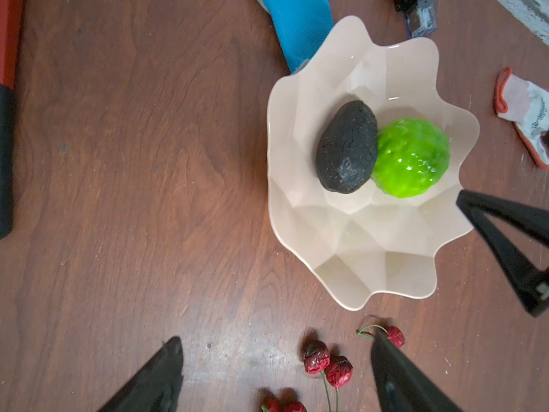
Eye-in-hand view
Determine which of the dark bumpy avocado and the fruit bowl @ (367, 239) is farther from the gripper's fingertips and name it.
fruit bowl
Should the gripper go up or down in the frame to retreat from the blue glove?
down
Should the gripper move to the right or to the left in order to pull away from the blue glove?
left
